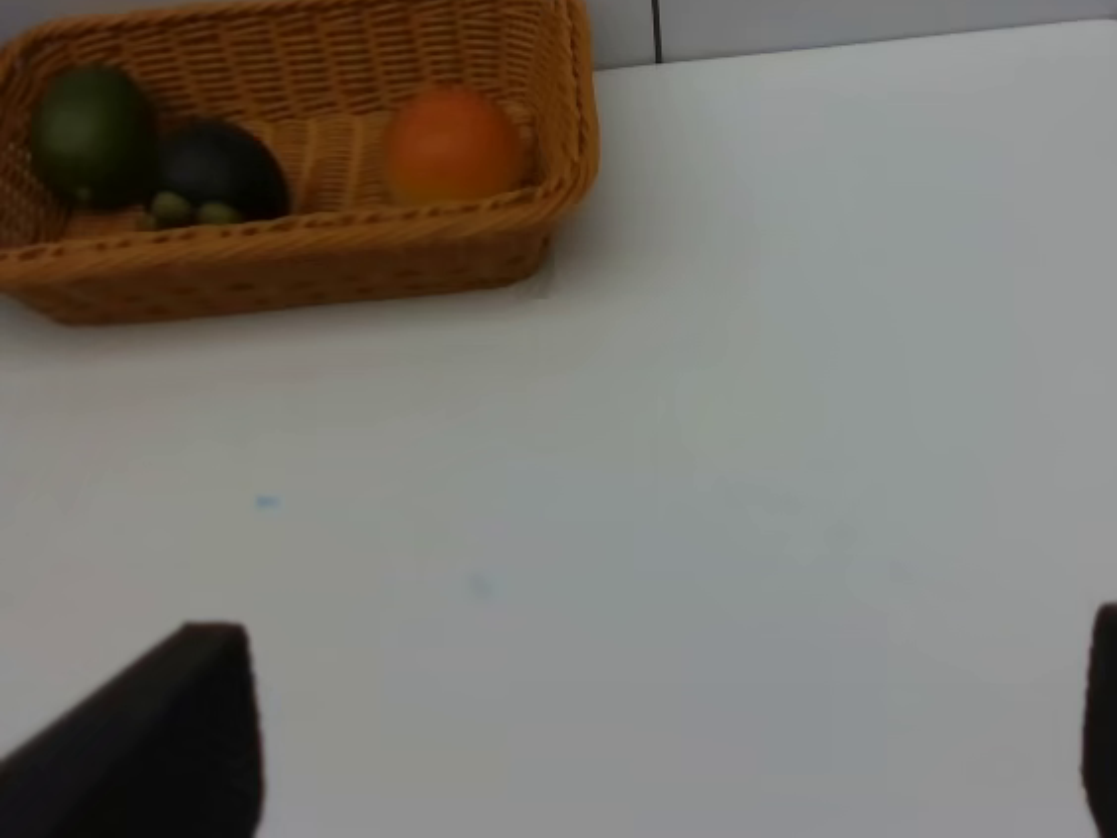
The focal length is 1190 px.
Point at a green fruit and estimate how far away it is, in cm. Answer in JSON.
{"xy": [94, 125], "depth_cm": 56.5}
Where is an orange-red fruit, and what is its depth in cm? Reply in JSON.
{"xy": [456, 149], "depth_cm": 54.1}
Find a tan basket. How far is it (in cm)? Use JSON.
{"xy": [309, 70], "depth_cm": 62.9}
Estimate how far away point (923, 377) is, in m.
0.499
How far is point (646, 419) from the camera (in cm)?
49.4
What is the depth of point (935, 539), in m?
0.442
